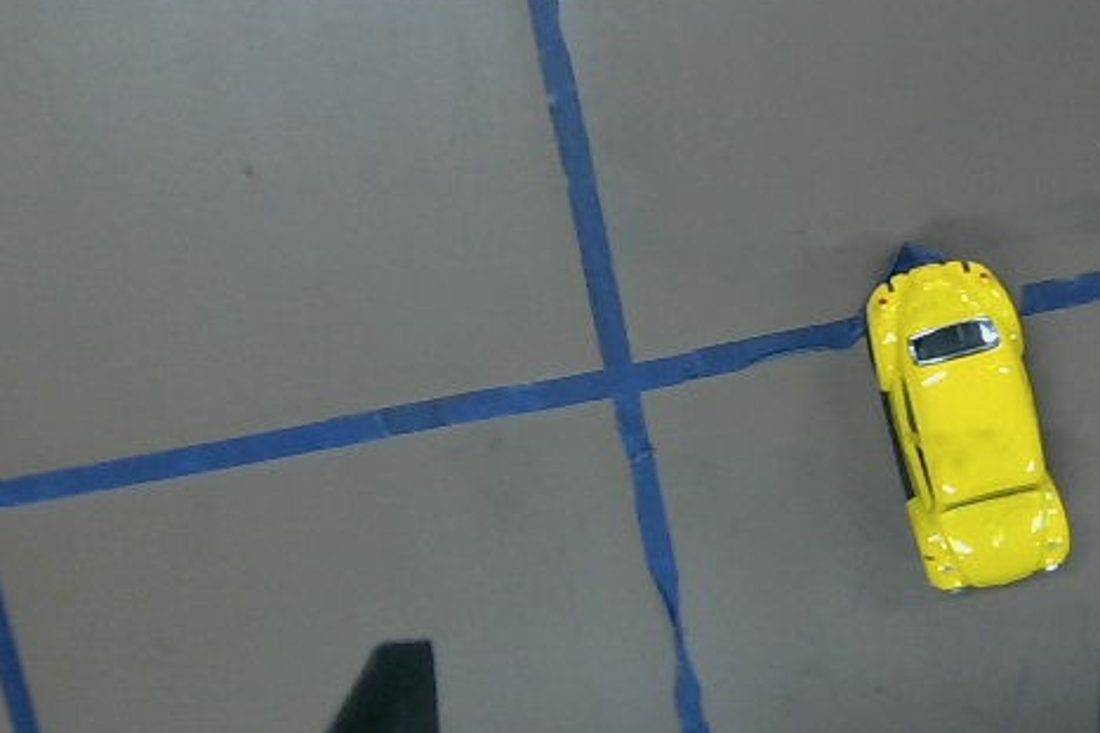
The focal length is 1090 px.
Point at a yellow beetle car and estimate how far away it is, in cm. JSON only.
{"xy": [990, 526], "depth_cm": 34.0}
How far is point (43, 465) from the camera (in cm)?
38.6
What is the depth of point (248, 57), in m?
0.365
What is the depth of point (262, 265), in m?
0.373
